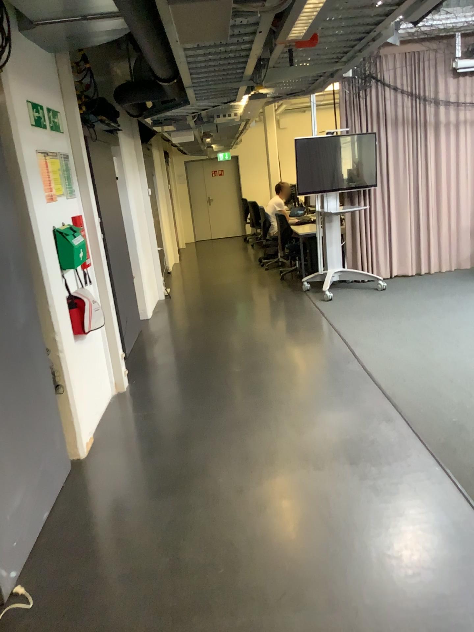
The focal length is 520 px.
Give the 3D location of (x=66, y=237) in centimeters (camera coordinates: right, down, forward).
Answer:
(-105, -45, 325)

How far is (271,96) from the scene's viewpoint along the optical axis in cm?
391

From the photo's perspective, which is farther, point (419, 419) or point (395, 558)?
point (419, 419)

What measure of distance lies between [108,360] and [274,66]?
2.38m

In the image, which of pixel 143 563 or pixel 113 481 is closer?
pixel 143 563

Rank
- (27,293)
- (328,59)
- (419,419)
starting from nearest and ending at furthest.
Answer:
(27,293)
(328,59)
(419,419)

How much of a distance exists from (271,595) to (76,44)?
3270 millimetres

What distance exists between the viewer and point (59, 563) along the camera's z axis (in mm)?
2324

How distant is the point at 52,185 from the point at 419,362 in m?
2.94

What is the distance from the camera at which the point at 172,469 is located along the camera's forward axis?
2.97m

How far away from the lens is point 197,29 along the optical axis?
1833 millimetres

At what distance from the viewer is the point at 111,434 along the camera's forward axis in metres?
3.47

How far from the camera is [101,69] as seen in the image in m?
3.74

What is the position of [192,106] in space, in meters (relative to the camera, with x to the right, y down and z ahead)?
(-0.32, -1.51, 3.90)

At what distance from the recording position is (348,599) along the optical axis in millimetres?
1946

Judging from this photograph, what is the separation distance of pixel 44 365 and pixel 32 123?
1.39 m

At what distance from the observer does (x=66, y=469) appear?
3.01 m

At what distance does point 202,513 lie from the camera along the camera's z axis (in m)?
2.54

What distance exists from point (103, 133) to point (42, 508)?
333cm

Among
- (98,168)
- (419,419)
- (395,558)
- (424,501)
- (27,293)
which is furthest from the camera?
(98,168)

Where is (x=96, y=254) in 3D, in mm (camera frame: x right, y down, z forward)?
(-992, -389, 3719)

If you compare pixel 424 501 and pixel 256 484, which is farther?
pixel 256 484

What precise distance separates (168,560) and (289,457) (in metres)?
0.96
